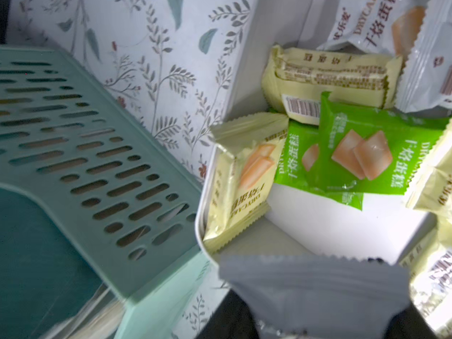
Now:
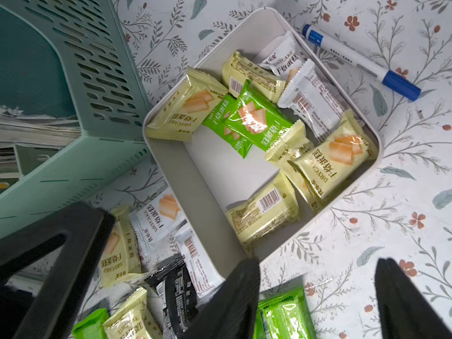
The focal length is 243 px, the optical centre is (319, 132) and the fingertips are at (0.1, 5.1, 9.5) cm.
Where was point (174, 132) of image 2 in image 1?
[244, 219]
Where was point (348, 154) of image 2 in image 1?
out of view
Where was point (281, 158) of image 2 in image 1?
[447, 201]
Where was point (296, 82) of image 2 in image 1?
[429, 45]
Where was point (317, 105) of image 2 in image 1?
out of view
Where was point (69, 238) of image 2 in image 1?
out of view
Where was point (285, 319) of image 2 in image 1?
out of view
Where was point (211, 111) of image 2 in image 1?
[278, 162]
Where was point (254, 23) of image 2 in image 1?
out of view
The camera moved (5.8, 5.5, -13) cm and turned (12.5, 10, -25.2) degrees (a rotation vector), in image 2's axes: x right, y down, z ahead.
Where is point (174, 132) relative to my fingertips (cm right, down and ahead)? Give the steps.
In image 1: (244, 219)
Lens distortion: small
With the camera's turn undone = (244, 219) rotated by (-12.5, -10, 25.2) degrees = (135, 234)
Parallax in y = 234 - 132 = 102 px
Pixels from centre = 234 - 132 = 102 px
Depth = (focal length * move down - pixels from centre * move ahead) / parallax = (243 * 5.5 - 102 * (-13)) / 102 = (1336.5 - (-1326)) / 102 = 2662.5 / 102 = 26.1 cm
Right of the camera = (x - centre x) * depth / focal length = (174 - 319) * 26.1 / 243 = -15.6 cm
Down from the camera = (y - centre y) * depth / focal length = (132 - 132) * 26.1 / 243 = 0.0 cm
Offset = (right, down, depth) - fingertips = (-15.6, 0.0, 26.1) - (0.1, 5.1, 9.5) = (-15.7, -5.1, 16.6) cm
Is that point where the fingertips would close? no
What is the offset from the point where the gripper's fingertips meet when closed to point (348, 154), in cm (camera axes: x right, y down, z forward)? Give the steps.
In image 1: out of view, so can't triangulate
Depth ≈ 22.7 cm
Right of the camera ≈ 2.7 cm
Down from the camera ≈ 1.9 cm
Offset = (right, down, depth) - fingertips = (2.7, 1.9, 22.7) - (0.1, 5.1, 9.5) = (2.6, -3.2, 13.2) cm
Is that point where the fingertips would close? no
